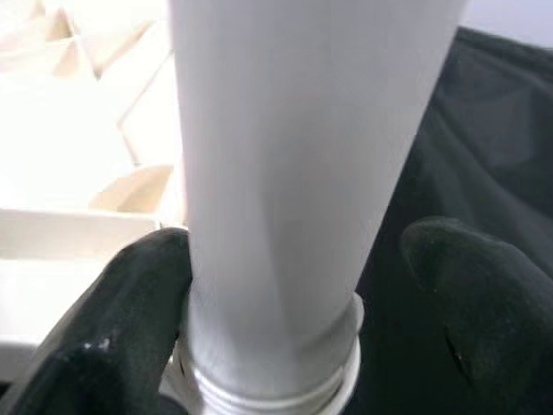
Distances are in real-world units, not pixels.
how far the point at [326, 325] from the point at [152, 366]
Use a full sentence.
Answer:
From the point at [326, 325] to the point at [152, 366] it is 0.033m.
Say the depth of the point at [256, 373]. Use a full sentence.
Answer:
The distance from the camera to the point at [256, 373] is 0.074m.
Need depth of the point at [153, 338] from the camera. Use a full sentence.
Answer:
From the lens, the point at [153, 338] is about 0.065m away.
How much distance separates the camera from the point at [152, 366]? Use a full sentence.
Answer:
Seen from the camera, the point at [152, 366] lies at a depth of 0.065m.
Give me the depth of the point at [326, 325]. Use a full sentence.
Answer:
From the viewpoint of this photo, the point at [326, 325] is 0.071m away.
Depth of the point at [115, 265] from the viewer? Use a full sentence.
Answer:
The depth at the point at [115, 265] is 0.070m.
